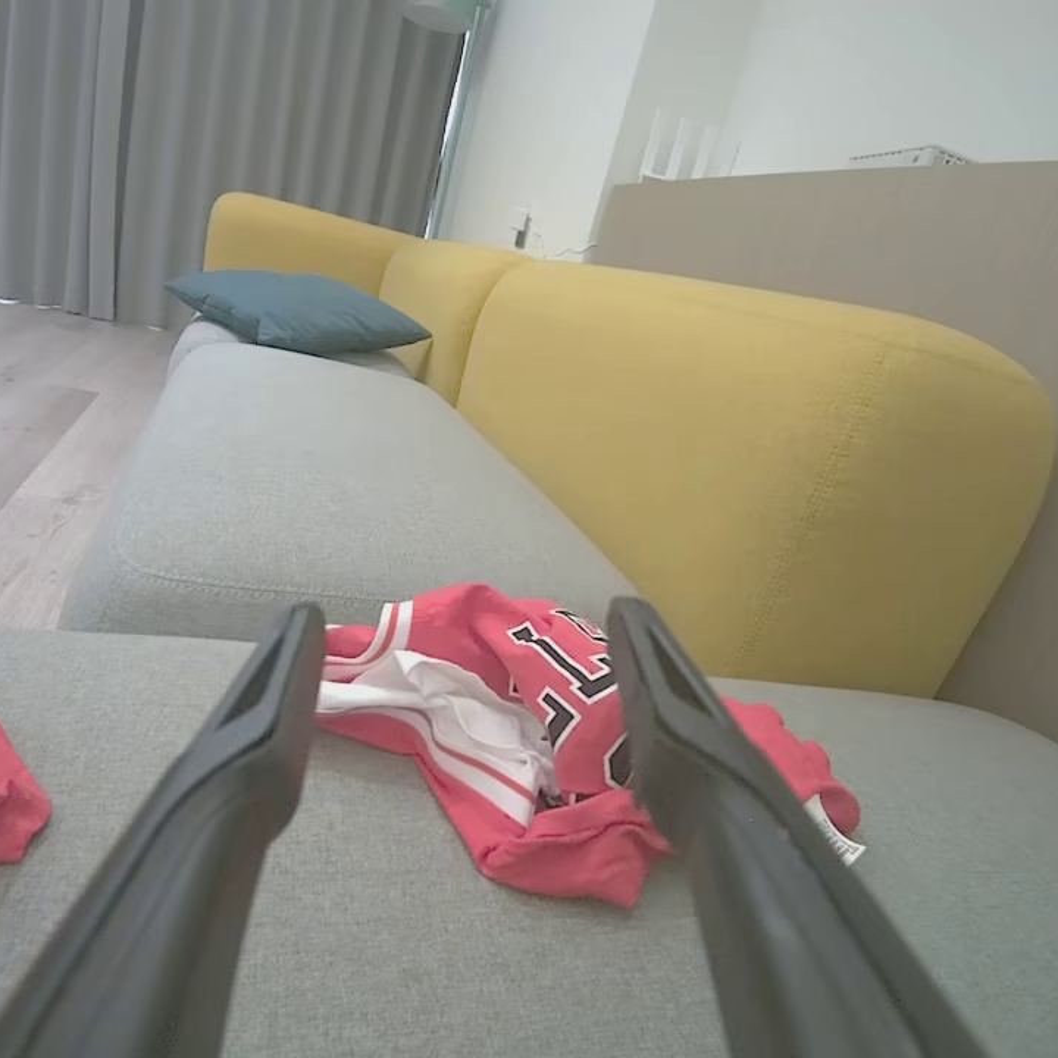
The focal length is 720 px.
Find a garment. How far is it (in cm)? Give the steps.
Pixel: (470, 685)
Opposite edges: (384, 608), (658, 857)
Apparent size = √((658 - 384)² + (857 - 608)²) = 370 px
Physical size ≈ 16.2 cm
Depth = focal length · physical size / apparent size = 720 · 16.2 / 370 = 31.5 cm
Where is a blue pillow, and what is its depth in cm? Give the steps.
Pixel: (307, 313)
Opposite edges: (170, 290), (429, 333)
Apparent size = √((429 - 170)² + (333 - 290)²) = 263 px
Physical size ≈ 63.5 cm
Depth = focal length · physical size / apparent size = 720 · 63.5 / 263 = 173.8 cm
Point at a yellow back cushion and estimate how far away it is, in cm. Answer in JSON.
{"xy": [791, 445], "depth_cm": 67.1}
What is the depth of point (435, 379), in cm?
178.5
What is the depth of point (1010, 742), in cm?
58.8
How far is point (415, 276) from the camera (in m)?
2.164
